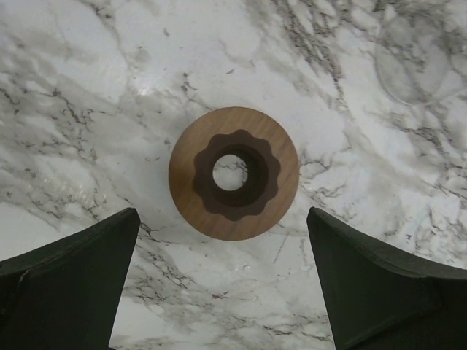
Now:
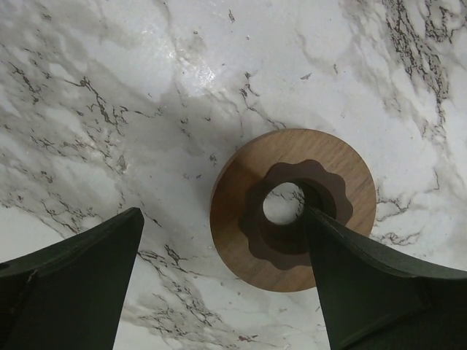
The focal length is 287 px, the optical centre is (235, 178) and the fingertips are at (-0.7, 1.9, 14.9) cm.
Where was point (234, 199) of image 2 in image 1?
[185, 168]
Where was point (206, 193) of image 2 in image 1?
[165, 171]
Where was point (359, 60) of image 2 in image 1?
[269, 56]
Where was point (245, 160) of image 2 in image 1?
[189, 137]
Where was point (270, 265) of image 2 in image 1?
[223, 218]
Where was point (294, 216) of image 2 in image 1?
[240, 182]
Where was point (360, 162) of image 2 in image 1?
[278, 128]
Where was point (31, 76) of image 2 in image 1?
[11, 93]
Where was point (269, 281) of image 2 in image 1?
[225, 231]
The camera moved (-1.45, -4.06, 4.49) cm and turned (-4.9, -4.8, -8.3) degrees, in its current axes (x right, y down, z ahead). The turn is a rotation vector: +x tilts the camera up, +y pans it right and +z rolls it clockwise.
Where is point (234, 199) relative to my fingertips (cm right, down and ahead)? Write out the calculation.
Same point in image 1: (185, 168)
Lens distortion: small
With the camera's turn undone = (185, 168) rotated by (4.9, 4.8, 8.3) degrees = (213, 138)
Disparity in y = 138 - 199 = -61 px
Pixels from centre = 138 - 178 = -40 px
Depth = (focal length * move down - pixels from centre * move ahead) / disparity = (287 * (-4.06) - (-40) * 4.49) / (-61) = (-1165.22 - (-179.6)) / (-61) = -985.62 / (-61) = 16.2 cm
Right of the camera = (x - centre x) * depth / focal length = (234 - 235) * 16.2 / 287 = -0.1 cm
Down from the camera = (y - centre y) * depth / focal length = (199 - 178) * 16.2 / 287 = 1.2 cm
From the fingertips = (right, down, depth) - fingertips = (-0.1, 1.2, 16.2) - (-0.7, 1.9, 14.9) = (0.6, -0.7, 1.3) cm
Is that point where the fingertips would close? maybe
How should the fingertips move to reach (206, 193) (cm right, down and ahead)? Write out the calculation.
Same point in image 1: (165, 171)
Lens distortion: small
With the camera's turn undone = (165, 171) rotated by (4.9, 4.8, 8.3) degrees = (193, 138)
Disparity in y = 138 - 193 = -55 px
Pixels from centre = 138 - 178 = -40 px
Depth = (focal length * move down - pixels from centre * move ahead) / disparity = (287 * (-4.06) - (-40) * 4.49) / (-55) = (-1165.22 - (-179.6)) / (-55) = -985.62 / (-55) = 17.9 cm
Right of the camera = (x - centre x) * depth / focal length = (206 - 235) * 17.9 / 287 = -1.8 cm
Down from the camera = (y - centre y) * depth / focal length = (193 - 178) * 17.9 / 287 = 0.9 cm
From the fingertips = (right, down, depth) - fingertips = (-1.8, 0.9, 17.9) - (-0.7, 1.9, 14.9) = (-1.1, -1.0, 3.0) cm
Is that point where the fingertips would close? no
